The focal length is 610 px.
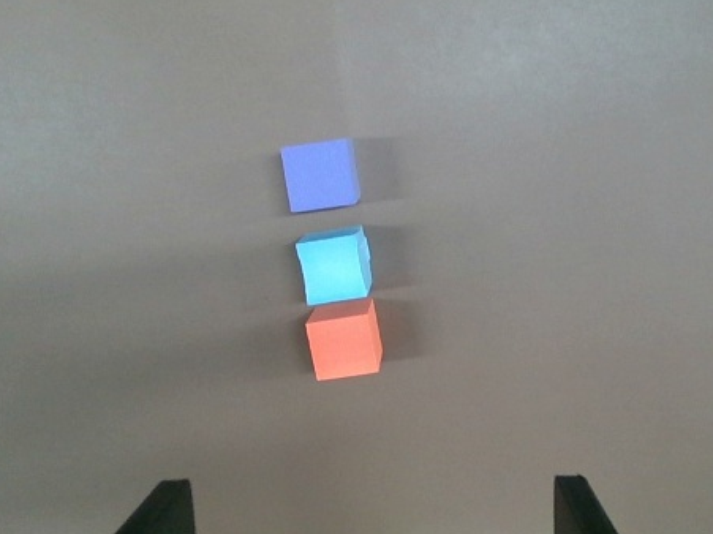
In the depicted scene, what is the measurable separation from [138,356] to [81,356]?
63 millimetres

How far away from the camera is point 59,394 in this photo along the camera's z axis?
710 mm

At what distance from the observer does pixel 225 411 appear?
69.3cm

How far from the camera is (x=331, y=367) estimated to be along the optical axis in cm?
60.3

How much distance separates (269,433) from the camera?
0.69 meters

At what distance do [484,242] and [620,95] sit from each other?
0.19m

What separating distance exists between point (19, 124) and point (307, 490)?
49.2cm

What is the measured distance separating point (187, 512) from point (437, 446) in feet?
1.83

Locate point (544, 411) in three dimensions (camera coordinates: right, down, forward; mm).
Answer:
(205, 158, 651)

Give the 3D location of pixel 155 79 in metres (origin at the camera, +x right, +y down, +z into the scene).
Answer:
(-0.195, -0.184, 0.617)

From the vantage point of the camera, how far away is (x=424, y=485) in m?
0.69

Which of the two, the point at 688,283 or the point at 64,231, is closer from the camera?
the point at 688,283

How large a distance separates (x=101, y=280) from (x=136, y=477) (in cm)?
23.4

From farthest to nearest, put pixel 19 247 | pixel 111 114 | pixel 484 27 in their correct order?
pixel 19 247
pixel 111 114
pixel 484 27

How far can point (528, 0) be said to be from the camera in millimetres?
557

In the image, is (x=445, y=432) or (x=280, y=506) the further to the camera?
(x=280, y=506)

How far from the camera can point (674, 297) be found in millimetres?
605

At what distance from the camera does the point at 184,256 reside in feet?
2.15

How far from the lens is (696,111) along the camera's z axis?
0.56 meters

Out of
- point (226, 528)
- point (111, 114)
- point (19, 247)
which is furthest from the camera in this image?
point (226, 528)

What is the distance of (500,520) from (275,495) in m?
0.26

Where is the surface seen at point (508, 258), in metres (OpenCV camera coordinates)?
(0.156, -0.009, 0.617)

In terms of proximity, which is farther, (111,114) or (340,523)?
(340,523)
